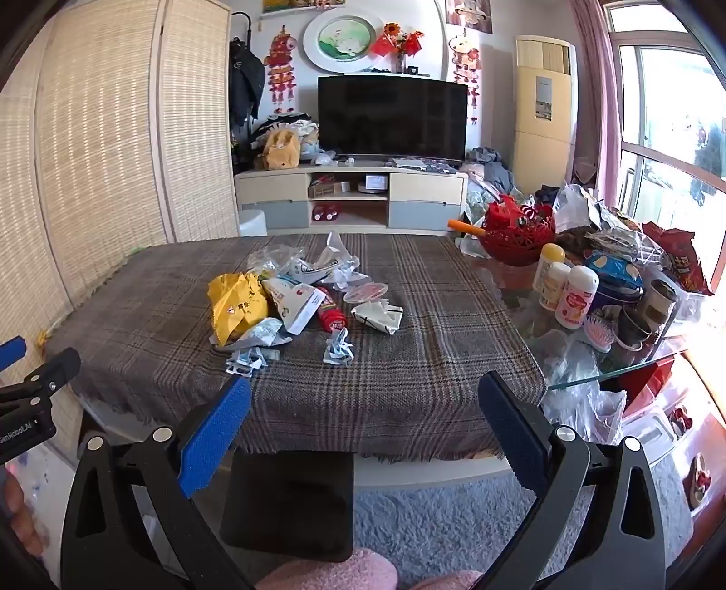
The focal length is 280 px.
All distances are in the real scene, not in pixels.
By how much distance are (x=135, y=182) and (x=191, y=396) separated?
0.825m

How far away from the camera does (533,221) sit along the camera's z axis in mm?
562

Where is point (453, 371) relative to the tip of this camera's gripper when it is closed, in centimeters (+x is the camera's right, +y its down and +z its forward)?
(11.2, 5.4, 19.8)

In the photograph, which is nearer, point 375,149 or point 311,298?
point 311,298

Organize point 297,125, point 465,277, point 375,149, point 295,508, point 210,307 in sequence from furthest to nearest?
1. point 375,149
2. point 297,125
3. point 465,277
4. point 210,307
5. point 295,508

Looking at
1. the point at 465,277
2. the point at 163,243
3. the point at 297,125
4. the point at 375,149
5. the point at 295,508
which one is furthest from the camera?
the point at 375,149

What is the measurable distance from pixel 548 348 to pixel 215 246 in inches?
31.66

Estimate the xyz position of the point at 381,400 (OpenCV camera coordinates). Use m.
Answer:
(0.022, 0.113, 0.297)

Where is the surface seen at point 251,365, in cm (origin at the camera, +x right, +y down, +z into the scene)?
(-13.5, 8.1, 31.4)

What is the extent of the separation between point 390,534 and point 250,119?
7.950 feet

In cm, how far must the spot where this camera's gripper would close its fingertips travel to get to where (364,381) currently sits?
20.0

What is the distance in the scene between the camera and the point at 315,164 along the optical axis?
1.575 meters

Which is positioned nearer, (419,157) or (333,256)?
(333,256)

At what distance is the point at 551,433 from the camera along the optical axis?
0.207ft

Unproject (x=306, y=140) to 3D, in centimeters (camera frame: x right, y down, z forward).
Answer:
(-38.2, -108.3, 165.9)

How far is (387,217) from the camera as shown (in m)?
1.723

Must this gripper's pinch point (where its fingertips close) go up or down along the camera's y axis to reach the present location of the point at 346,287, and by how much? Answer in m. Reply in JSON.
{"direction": "up", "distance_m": 0.055}

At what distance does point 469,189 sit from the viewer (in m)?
1.643

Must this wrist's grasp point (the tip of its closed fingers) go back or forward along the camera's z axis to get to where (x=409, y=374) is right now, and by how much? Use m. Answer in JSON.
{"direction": "forward", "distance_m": 0.199}

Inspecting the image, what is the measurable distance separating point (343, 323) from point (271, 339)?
0.361 ft

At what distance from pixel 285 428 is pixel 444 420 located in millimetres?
201

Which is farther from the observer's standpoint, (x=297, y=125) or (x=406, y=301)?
(x=297, y=125)

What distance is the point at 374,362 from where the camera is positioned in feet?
1.136

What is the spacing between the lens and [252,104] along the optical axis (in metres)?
1.581

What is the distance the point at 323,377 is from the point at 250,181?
5.346 ft

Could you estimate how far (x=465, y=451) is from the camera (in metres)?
0.366

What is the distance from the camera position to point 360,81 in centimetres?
151.3
